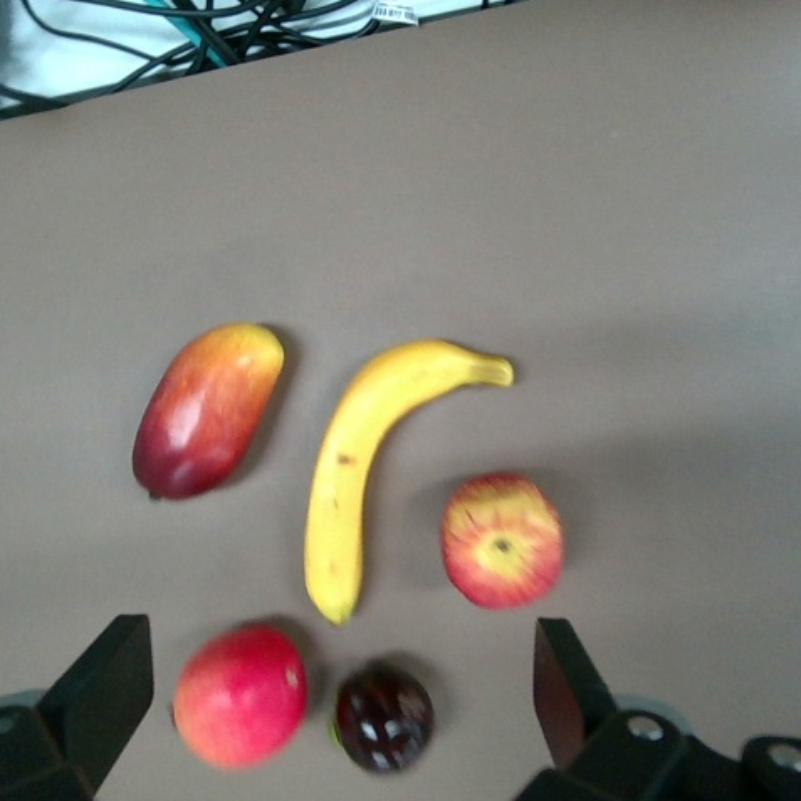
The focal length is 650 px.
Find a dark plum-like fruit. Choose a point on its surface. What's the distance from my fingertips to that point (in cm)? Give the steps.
Where the fingertips would meet: pixel (342, 651), depth: about 16.4 cm
Dark plum-like fruit: pixel (382, 716), depth: about 37.1 cm
Ahead = object depth - fingertip depth = 37.1 - 16.4 = 20.7 cm
Right of the fingertips: about 1.0 cm
Down from the fingertips: about 11.6 cm
Distance = sqrt(ahead^2 + right^2 + down^2) = sqrt(20.7^2 + 1.0^2 + 11.6^2) = 23.7 cm
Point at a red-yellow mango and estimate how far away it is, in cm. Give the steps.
Position in the image: (205, 410)
Edge pixels: (164, 498), (247, 323)
Size in pixels = sqrt((247 - 164)^2 + (498 - 323)^2) = 194 px
True size: about 11.6 cm
Depth = focal length * true size / size in pixels = 650 * 11.6 / 194 = 38.9 cm
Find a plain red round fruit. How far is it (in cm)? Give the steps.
Position in the image: (240, 694)
Edge pixels: (179, 729), (305, 666)
Size in pixels = sqrt((305 - 179)^2 + (729 - 666)^2) = 141 px
True size: about 8.0 cm
Depth = focal length * true size / size in pixels = 650 * 8.0 / 141 = 36.9 cm
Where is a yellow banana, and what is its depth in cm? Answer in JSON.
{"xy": [353, 457], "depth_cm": 37.8}
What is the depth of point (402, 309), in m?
0.408
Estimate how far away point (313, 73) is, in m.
0.409
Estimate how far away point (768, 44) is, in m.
0.376
